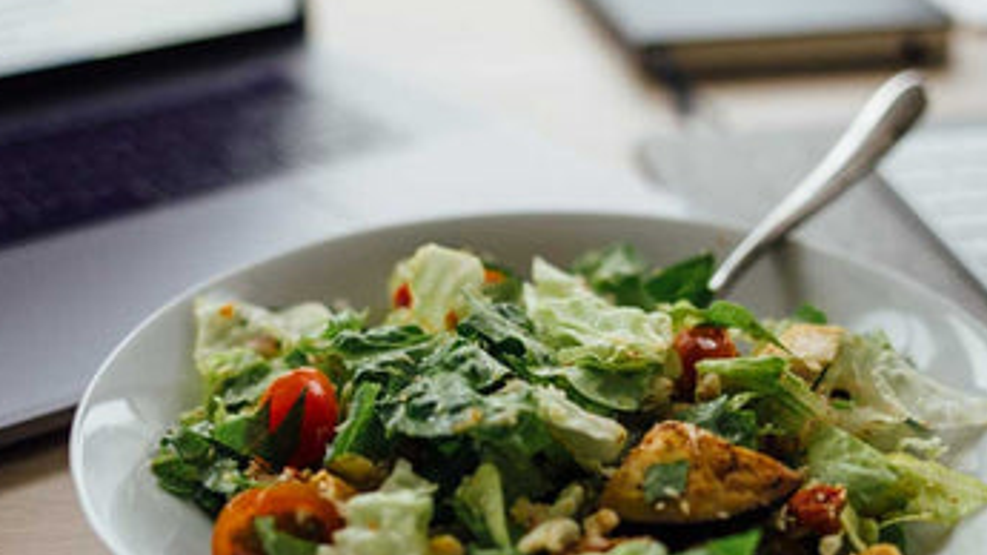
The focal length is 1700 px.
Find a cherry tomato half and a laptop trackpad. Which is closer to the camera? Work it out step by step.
Cherry tomato half: pixel (281, 510), depth ≈ 36.7 cm
Laptop trackpad: pixel (50, 307), depth ≈ 48.7 cm
Depths: 36.7 < 48.7
Answer: cherry tomato half
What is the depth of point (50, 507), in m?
0.426
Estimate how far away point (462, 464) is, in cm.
37.6
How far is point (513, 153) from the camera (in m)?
0.624
